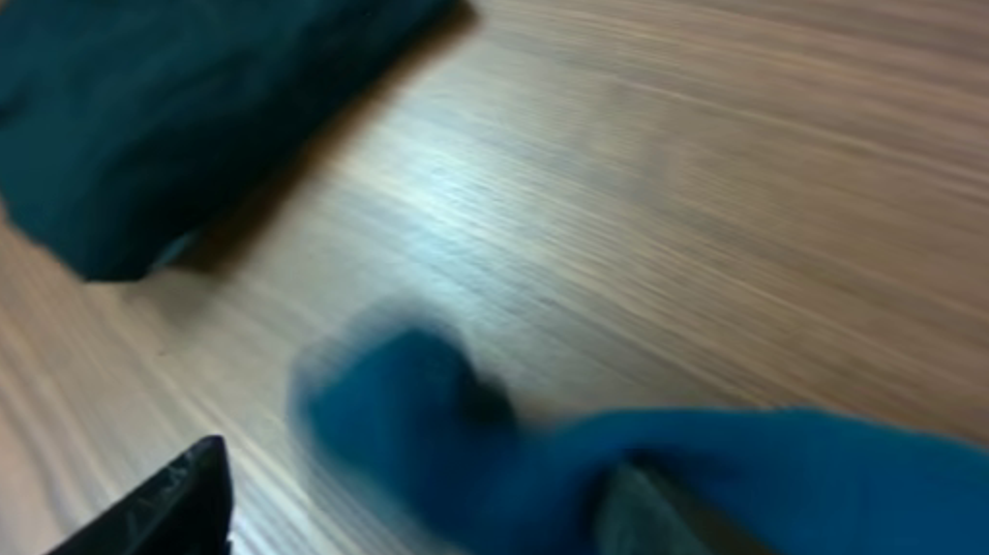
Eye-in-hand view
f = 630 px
gap fingertips the blue cloth at (x=885, y=507) = 17.9 centimeters
